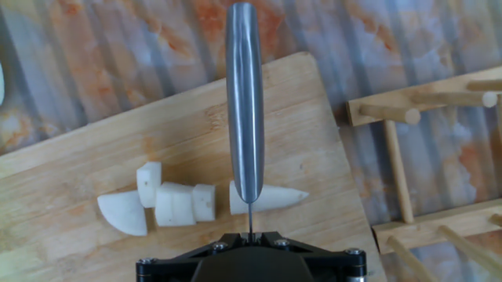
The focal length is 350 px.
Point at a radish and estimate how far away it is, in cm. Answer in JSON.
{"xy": [122, 211], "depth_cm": 29.5}
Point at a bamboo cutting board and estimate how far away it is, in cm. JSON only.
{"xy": [61, 246], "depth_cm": 31.1}
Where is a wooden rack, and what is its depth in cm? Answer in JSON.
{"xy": [434, 227], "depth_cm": 30.4}
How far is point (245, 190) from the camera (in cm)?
17.7
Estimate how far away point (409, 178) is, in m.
0.314
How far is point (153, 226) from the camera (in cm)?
30.6
